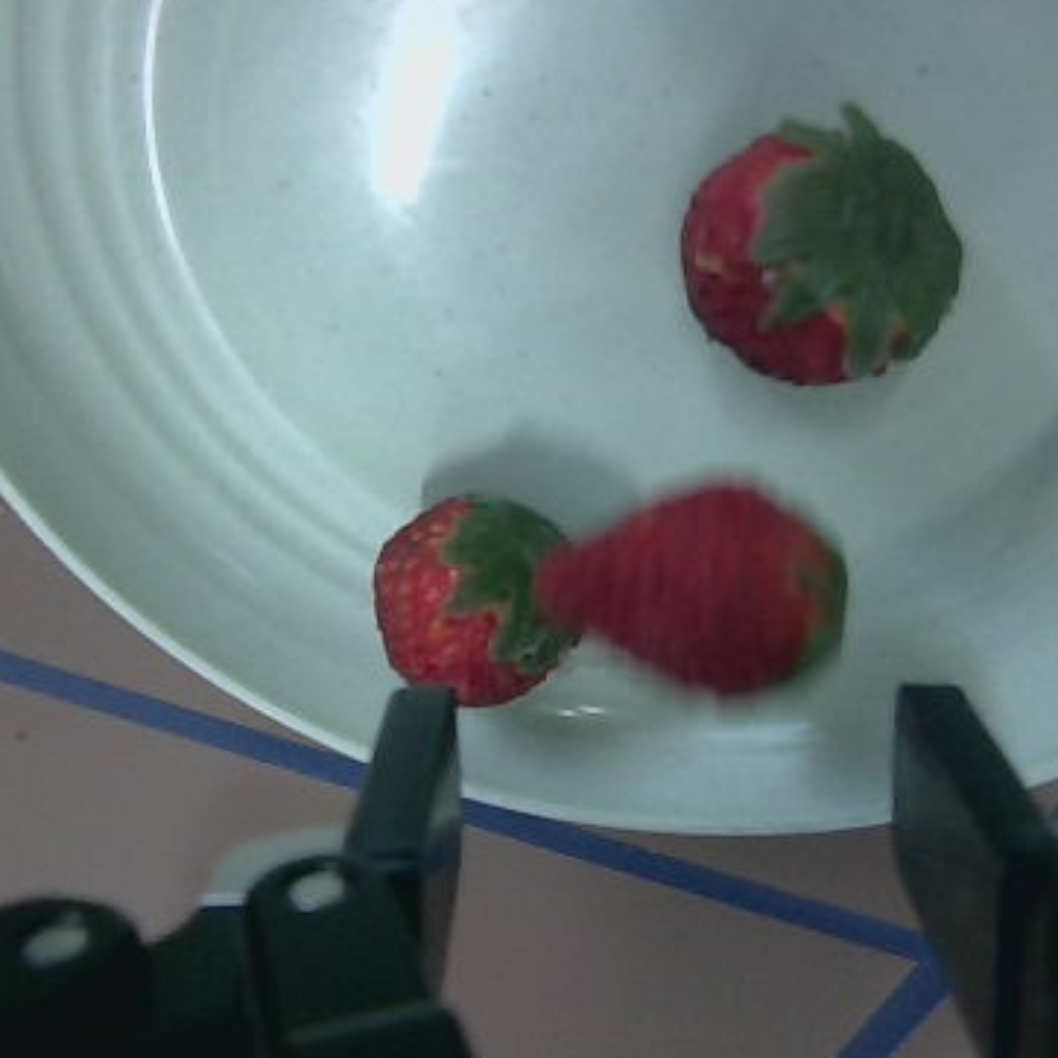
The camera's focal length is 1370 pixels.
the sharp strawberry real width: 2.4 cm
